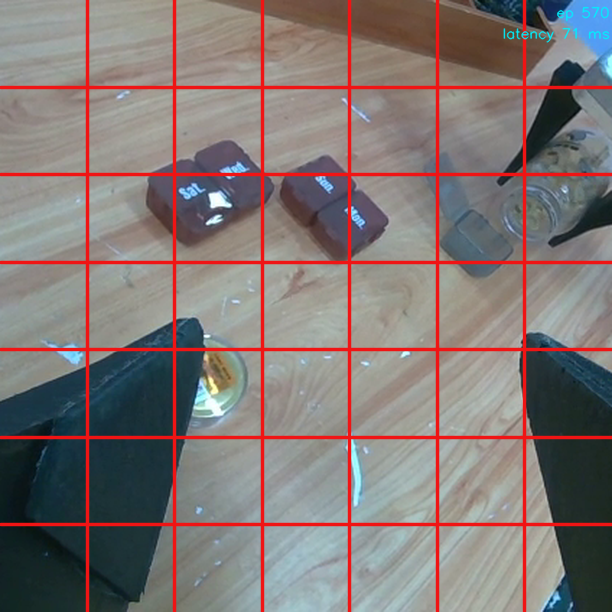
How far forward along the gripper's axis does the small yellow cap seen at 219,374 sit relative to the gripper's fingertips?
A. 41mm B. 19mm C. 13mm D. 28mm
A.
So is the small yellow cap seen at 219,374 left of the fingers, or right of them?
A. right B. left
B.
